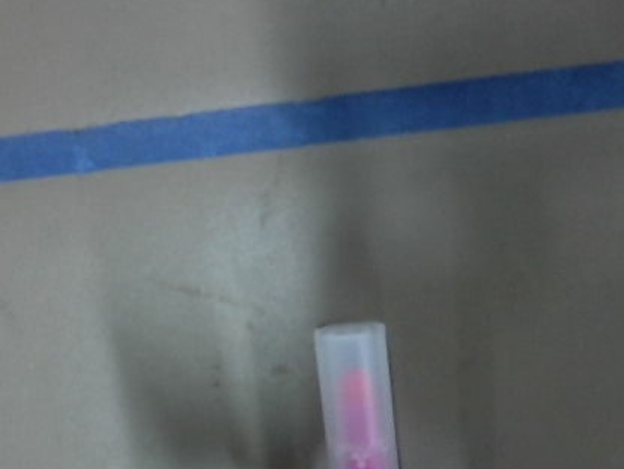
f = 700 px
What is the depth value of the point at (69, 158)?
I'd say 15.5cm.
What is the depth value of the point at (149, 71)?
I'd say 15.2cm.
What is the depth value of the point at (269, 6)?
I'd say 14.8cm.
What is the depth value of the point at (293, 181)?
I'd say 15.1cm.
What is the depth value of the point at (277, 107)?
I'd say 15.0cm.
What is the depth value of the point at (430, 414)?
I'd say 15.0cm.
